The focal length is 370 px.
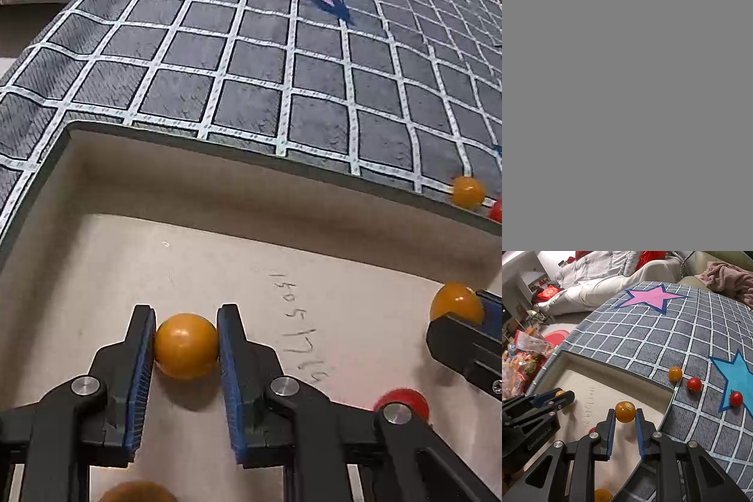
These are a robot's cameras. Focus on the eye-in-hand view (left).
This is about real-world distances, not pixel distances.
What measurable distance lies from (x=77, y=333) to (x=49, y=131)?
0.11m

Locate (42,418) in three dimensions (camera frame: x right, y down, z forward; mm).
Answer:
(-42, 37, 63)

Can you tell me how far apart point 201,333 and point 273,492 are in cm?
6.7

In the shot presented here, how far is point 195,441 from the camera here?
4.61 inches

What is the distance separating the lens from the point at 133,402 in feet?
0.25

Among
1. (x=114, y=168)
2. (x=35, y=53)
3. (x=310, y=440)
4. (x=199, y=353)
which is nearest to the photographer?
(x=310, y=440)

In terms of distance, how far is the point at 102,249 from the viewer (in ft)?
0.46

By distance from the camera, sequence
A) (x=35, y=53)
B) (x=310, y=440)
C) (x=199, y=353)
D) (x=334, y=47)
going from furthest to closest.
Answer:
(x=334, y=47) > (x=35, y=53) > (x=199, y=353) > (x=310, y=440)

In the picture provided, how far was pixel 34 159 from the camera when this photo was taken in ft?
0.50

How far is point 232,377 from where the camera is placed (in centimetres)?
8.8

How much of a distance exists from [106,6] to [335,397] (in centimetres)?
27.6

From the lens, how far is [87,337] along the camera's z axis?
0.12 metres

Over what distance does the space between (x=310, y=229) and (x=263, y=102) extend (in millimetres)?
81

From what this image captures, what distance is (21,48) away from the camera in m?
0.87

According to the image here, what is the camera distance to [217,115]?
0.589 ft

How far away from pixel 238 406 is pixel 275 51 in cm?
20.8

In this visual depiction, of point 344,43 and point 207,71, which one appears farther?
point 344,43

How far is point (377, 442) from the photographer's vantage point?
70mm

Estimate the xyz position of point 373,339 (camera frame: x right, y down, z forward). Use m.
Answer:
(0.051, 0.037, 0.143)

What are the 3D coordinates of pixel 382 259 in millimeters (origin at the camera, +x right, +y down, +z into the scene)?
(59, 5, 157)

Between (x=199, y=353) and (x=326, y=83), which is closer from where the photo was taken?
(x=199, y=353)

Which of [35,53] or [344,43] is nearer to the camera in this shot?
[35,53]

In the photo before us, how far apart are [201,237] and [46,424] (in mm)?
99
